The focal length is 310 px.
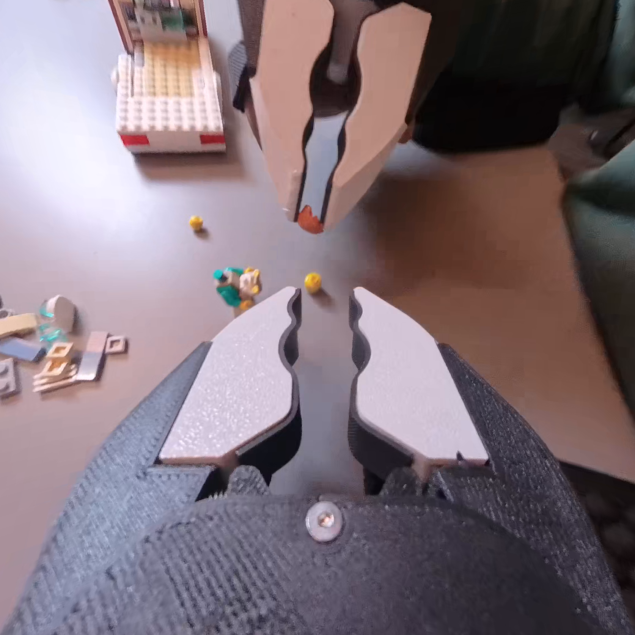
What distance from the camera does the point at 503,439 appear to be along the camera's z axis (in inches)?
2.60

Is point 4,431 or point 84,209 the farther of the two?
point 84,209

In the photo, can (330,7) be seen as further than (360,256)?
No

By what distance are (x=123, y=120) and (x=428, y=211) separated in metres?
0.217

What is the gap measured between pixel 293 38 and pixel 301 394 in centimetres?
15.7

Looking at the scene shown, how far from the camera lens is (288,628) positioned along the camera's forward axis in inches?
1.59

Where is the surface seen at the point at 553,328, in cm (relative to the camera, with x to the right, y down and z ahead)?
(16.3, 0.7, 20.5)

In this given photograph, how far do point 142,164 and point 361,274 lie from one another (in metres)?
0.169

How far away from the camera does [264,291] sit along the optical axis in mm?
186

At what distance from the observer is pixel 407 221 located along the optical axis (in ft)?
0.744

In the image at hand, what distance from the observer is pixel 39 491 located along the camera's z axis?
132mm

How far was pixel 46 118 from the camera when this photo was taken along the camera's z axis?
0.217 m

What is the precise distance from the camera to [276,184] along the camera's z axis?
134mm

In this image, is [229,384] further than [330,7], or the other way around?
[330,7]

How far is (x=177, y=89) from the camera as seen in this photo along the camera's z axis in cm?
22.2

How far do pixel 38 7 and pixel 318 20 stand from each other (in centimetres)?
32.5

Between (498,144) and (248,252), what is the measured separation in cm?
25.6

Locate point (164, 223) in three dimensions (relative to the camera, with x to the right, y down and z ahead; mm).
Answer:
(-96, -60, 195)

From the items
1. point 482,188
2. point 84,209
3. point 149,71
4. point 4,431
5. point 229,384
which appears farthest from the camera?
point 482,188

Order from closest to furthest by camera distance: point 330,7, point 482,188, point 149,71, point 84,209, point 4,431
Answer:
1. point 330,7
2. point 4,431
3. point 84,209
4. point 149,71
5. point 482,188

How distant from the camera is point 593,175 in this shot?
9.05 inches

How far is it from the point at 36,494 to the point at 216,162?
0.213 metres

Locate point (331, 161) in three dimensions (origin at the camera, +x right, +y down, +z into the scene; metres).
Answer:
(0.012, -0.126, 0.242)
